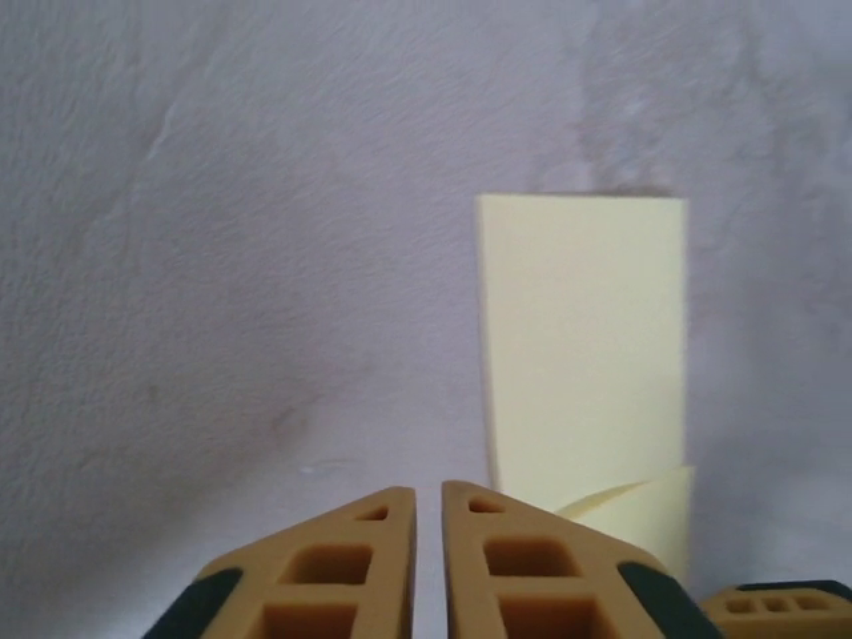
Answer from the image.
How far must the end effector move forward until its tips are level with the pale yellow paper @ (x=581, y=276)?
Looks like 8.1 centimeters.
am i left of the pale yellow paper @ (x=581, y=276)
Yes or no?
Yes
